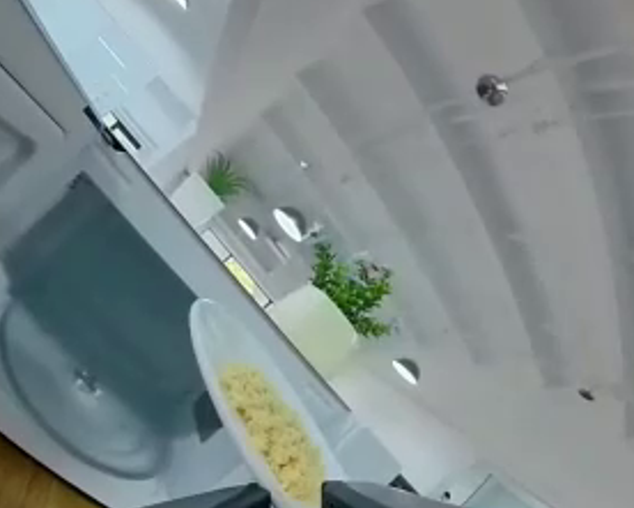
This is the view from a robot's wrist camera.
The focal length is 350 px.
Question: How far away from the viewer does the surface at column 467, row 311 sit? Tell me briefly.
Answer: From the lens, the surface at column 467, row 311 is about 5.01 m away.

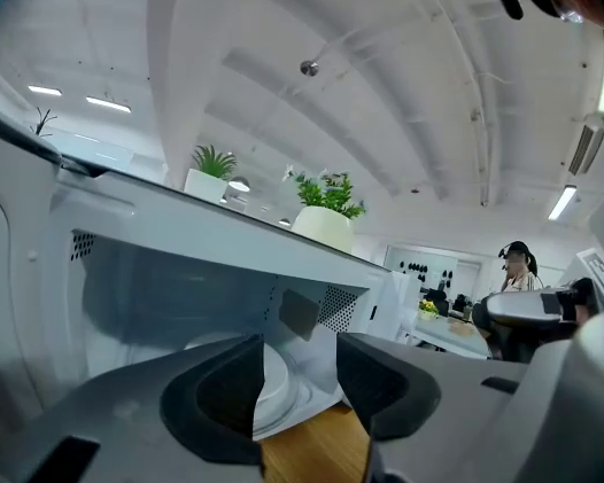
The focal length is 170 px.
Question: How far away from the viewer does the plate at column 279, row 399 sit? Tell me briefly.
Answer: From the lens, the plate at column 279, row 399 is about 0.19 m away.

